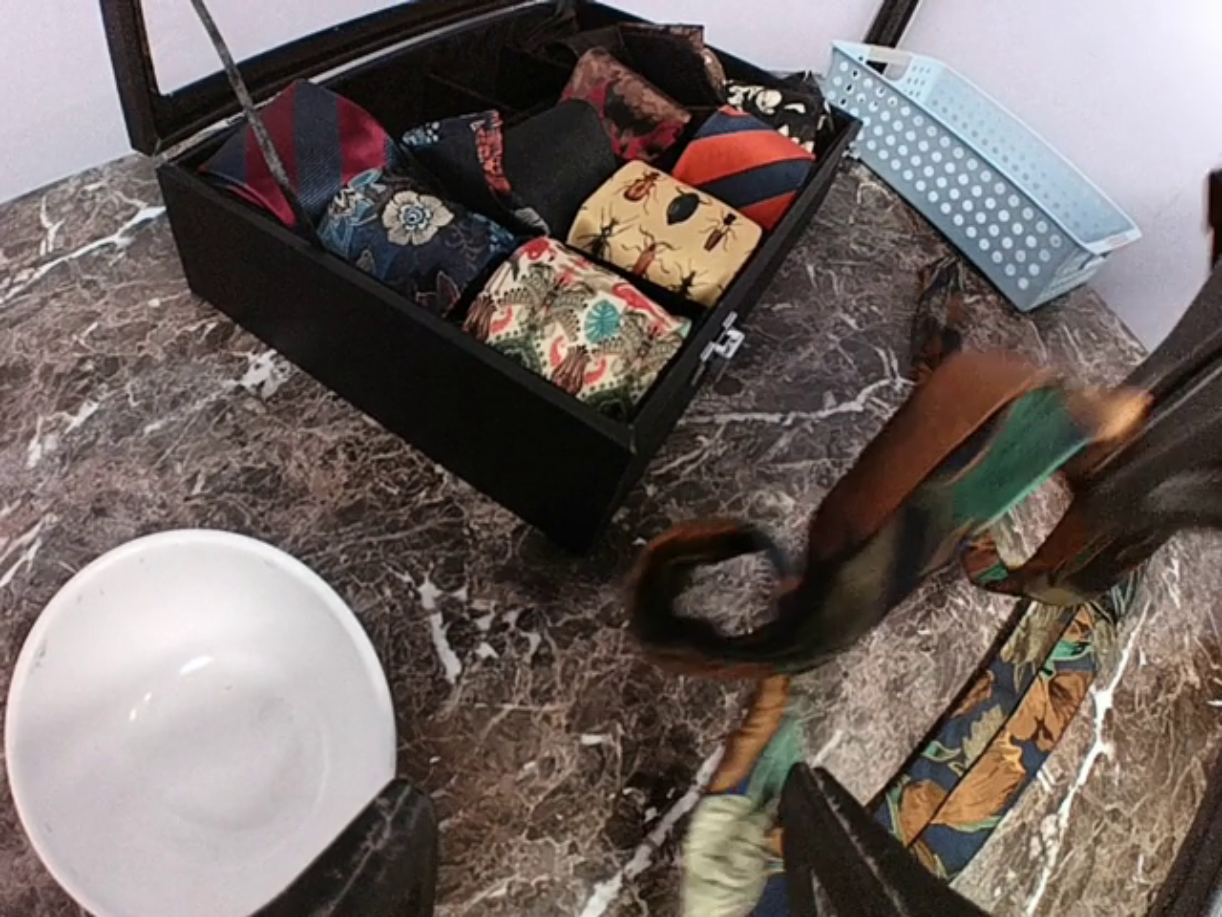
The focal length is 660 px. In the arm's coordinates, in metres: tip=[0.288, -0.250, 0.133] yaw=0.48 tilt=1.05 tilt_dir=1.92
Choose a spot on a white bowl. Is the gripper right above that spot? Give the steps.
White bowl: at (201, 725)
Spot straight below the gripper: (527, 839)
Gap right in the picture ~ -0.109 m
Gap up in the picture ~ 0.022 m
Picture right, in the arm's axes = (cos(yaw), sin(yaw)) = (cos(0.48), sin(0.48)) = (0.887, 0.462)
Picture up, in the arm's axes = (-sin(yaw), cos(yaw)) = (-0.462, 0.887)
Move = gap right * picture right + gap up * picture up = -0.109 * (0.887, 0.462) + 0.022 * (-0.462, 0.887) = (-0.107, -0.031) m
New position = tip + move = (0.288, -0.250) + (-0.107, -0.031) = (0.181, -0.281) m
Distance to move = sqrt((-0.107)**2 + (-0.031)**2) = 0.111 m
Lined up (within 0.02 m)? 0.111 >= 0.02, so no
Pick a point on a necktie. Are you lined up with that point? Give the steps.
Necktie: at (736, 157)
Spot straight below the gripper: (527, 839)
Gap right in the picture ~ 0.081 m
Gap up in the picture ~ 0.297 m
Picture right, in the arm's axes = (cos(yaw), sin(yaw)) = (cos(0.48), sin(0.48)) = (0.887, 0.462)
Picture up, in the arm's axes = (-sin(yaw), cos(yaw)) = (-0.462, 0.887)
Move = gap right * picture right + gap up * picture up = 0.081 * (0.887, 0.462) + 0.297 * (-0.462, 0.887) = (-0.065, 0.301) m
New position = tip + move = (0.288, -0.250) + (-0.065, 0.301) = (0.223, 0.051) m
Distance to move = sqrt((-0.065)**2 + 0.301**2) = 0.308 m
Lined up (within 0.02 m)? 0.308 >= 0.02, so no
